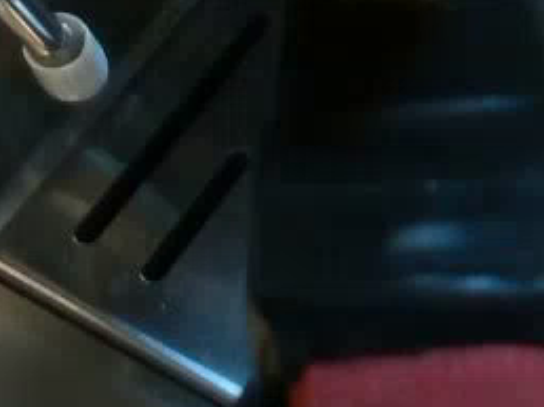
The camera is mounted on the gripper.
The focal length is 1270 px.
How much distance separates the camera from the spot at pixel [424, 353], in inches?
3.4 in from the camera.
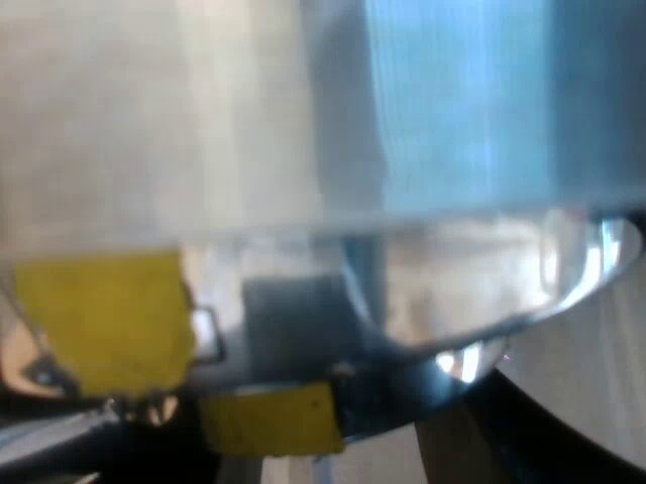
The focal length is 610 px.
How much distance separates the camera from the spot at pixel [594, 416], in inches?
16.7 in from the camera.
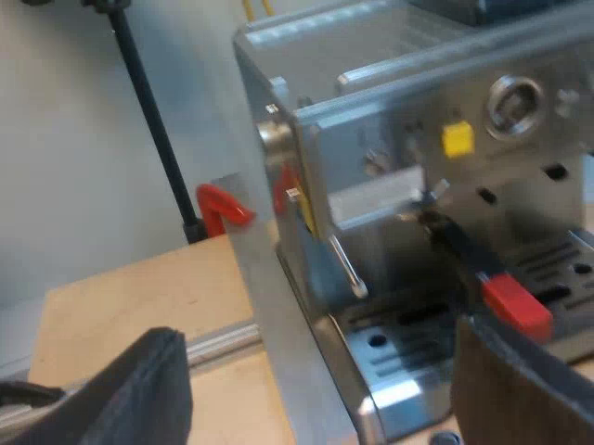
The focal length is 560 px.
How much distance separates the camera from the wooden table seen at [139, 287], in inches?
31.0 in from the camera.
